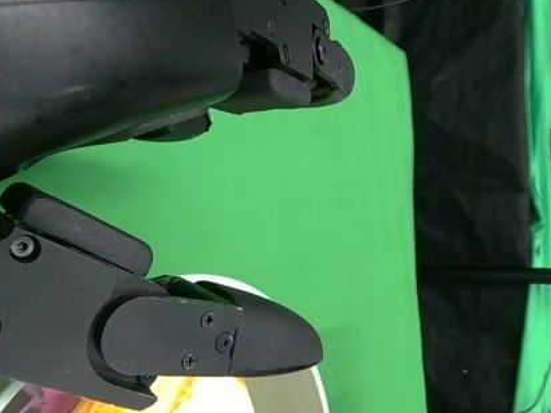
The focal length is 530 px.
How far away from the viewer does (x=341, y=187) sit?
48.2 cm

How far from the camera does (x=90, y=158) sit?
266mm

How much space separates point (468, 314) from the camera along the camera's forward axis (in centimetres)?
85.1

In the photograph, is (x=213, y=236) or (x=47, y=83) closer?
(x=47, y=83)

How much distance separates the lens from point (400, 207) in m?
0.594

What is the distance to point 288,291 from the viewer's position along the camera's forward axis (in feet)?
1.317

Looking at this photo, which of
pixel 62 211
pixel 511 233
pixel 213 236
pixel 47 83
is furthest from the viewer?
pixel 511 233

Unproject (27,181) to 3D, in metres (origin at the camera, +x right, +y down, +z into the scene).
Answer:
(-0.115, -0.011, 0.238)

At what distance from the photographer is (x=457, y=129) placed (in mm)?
825

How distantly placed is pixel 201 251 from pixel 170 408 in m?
0.159

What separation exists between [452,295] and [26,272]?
2.802 feet

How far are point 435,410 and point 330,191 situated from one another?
0.593 m

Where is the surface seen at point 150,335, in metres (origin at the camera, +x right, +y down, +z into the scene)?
(-0.027, 0.028, 0.113)

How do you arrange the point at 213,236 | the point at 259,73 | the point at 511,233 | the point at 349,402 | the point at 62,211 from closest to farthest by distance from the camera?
1. the point at 62,211
2. the point at 259,73
3. the point at 213,236
4. the point at 349,402
5. the point at 511,233

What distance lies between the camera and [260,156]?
38.6cm

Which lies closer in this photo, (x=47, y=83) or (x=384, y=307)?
(x=47, y=83)

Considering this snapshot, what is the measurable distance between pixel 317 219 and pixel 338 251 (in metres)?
0.044

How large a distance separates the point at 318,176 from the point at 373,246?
12.1 centimetres

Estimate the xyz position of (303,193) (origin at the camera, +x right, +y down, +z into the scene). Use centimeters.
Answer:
(2.3, -1.0, 42.9)

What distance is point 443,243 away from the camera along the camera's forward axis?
861mm

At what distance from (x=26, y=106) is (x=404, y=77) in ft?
2.017

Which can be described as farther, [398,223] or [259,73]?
[398,223]

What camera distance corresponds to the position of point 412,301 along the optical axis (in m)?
0.600
